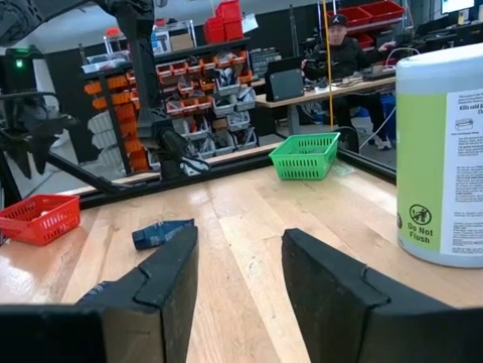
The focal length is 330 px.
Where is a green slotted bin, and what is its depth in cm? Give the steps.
Position in the image: (304, 155)
Edges: (269, 155), (335, 155)
Size in pixels = 335 - 269 = 66 px
True size ≈ 13.3 cm
Distance from the camera = focal length * true size / size in pixels = 330 * 13.3 / 66 = 66.5 cm
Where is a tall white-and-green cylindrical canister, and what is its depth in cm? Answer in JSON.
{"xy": [461, 85], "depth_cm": 28.0}
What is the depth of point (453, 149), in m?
0.30
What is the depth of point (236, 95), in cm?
231.9
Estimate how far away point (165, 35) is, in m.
2.27
